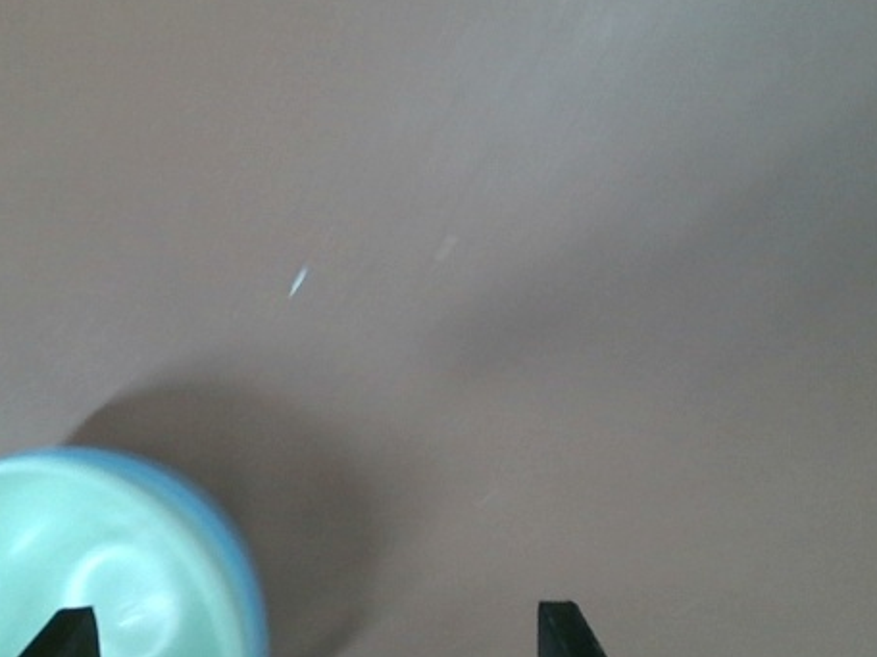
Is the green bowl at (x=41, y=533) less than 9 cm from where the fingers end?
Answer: no
